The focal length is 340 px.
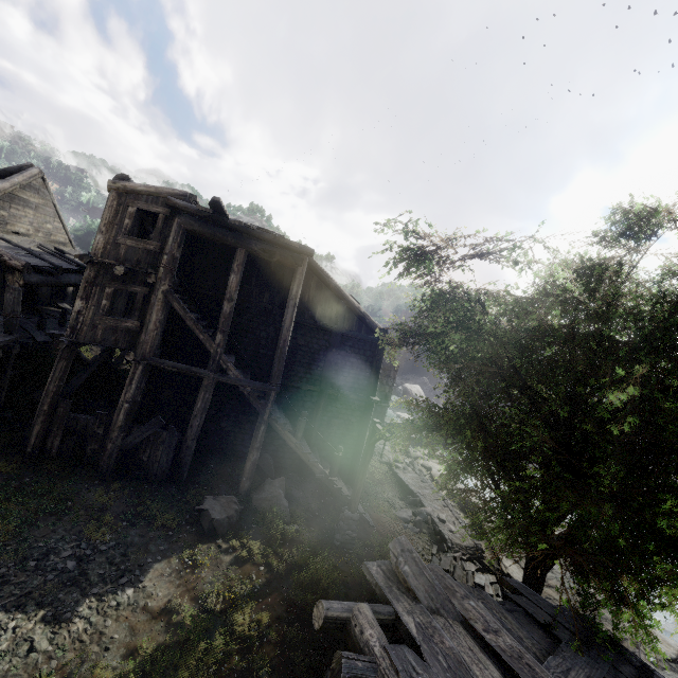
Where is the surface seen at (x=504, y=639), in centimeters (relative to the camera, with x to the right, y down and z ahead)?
(220, 399, 450)

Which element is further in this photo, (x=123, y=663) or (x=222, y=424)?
(x=222, y=424)

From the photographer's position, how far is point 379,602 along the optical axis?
1099cm

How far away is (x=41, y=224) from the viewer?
15.9 meters

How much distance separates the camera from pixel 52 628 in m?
7.41

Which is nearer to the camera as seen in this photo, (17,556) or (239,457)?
(17,556)

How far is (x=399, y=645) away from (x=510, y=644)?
1639 mm

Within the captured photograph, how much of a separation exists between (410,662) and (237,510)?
9372 millimetres

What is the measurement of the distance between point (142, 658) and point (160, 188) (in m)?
13.0

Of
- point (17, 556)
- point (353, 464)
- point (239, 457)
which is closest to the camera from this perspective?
point (17, 556)

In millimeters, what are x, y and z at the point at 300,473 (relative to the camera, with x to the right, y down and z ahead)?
(-1810, 6272, 15867)

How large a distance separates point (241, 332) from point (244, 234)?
4318mm

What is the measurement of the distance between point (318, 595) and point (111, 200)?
558 inches

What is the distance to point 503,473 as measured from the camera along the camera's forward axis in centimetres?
947

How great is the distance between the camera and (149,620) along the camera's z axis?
819cm

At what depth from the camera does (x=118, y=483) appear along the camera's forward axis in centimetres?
1129

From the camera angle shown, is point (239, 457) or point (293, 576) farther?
point (239, 457)

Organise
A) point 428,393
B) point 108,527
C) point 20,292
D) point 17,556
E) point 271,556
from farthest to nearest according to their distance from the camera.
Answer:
1. point 428,393
2. point 20,292
3. point 271,556
4. point 108,527
5. point 17,556

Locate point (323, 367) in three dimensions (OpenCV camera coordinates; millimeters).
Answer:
(-719, 1315, 15875)

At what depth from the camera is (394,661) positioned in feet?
12.2

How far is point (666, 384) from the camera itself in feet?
18.1

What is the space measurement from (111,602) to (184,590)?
5.49 feet

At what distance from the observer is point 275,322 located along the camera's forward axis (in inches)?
597
